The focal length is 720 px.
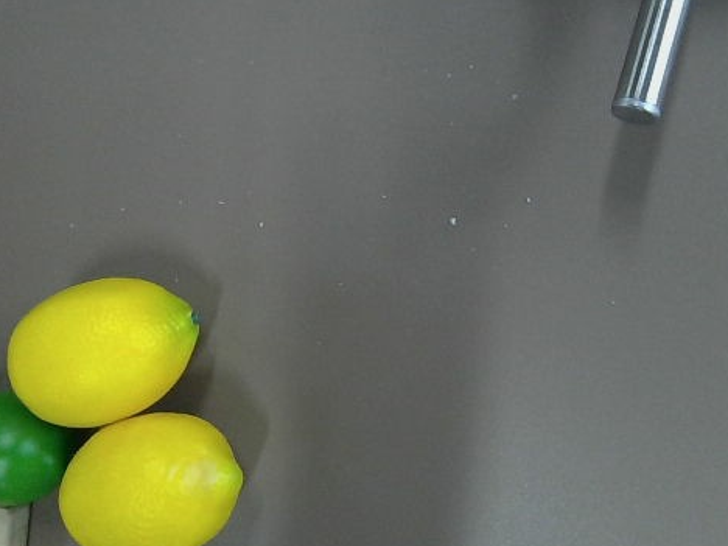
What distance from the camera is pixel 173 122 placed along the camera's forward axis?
0.38 metres

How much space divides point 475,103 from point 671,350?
14.7 cm

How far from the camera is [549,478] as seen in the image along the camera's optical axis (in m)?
0.34

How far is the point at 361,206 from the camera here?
356 millimetres

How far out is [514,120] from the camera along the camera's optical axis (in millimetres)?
337

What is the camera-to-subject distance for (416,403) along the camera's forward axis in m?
0.35

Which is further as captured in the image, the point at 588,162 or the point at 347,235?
the point at 347,235

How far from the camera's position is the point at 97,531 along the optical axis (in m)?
0.32

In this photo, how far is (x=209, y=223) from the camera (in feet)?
1.23

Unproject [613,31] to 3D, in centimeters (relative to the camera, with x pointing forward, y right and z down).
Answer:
(32.5, 11.6, -11.3)

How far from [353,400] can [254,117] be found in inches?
5.96

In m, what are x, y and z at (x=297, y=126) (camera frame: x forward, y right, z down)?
(0.363, -0.033, -0.074)

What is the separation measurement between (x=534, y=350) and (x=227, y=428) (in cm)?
15.9

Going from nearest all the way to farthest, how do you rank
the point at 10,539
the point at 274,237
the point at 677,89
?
the point at 677,89 < the point at 274,237 < the point at 10,539

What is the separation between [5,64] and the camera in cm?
40.4

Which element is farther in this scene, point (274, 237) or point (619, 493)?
point (274, 237)

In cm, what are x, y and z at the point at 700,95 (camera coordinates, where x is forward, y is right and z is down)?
(31.6, 15.4, -8.1)

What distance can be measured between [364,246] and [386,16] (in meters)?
0.12

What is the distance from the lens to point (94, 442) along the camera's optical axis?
33.9 centimetres

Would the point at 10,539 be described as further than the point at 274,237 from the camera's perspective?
Yes

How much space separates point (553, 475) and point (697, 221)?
13.5 centimetres

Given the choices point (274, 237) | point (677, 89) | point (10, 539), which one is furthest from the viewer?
point (10, 539)

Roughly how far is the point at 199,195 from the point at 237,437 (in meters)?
0.12
